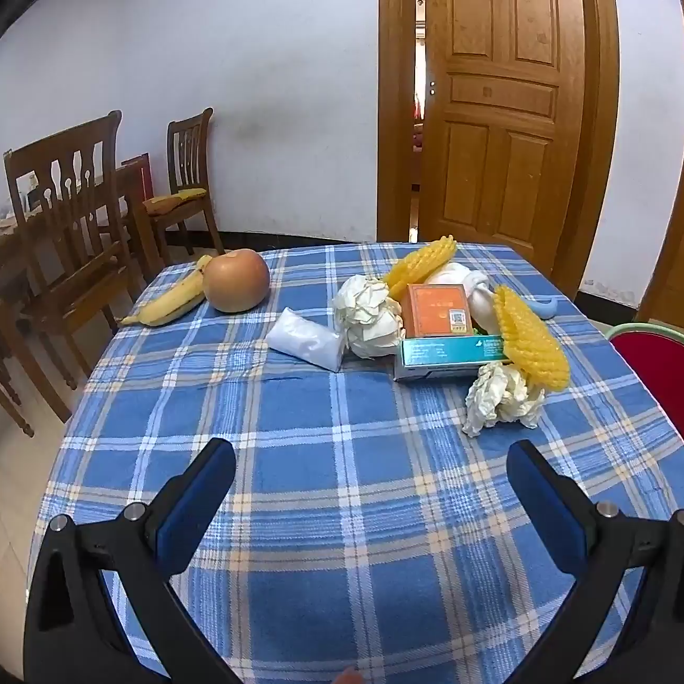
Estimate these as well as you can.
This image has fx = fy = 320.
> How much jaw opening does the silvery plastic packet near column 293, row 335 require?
Approximately 3.2 cm.
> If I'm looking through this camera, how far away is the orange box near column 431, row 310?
Approximately 22.6 cm.
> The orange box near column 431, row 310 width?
Approximately 5.0 cm.
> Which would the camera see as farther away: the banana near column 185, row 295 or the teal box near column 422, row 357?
The banana.
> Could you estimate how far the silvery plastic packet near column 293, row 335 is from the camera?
Approximately 26.1 cm.
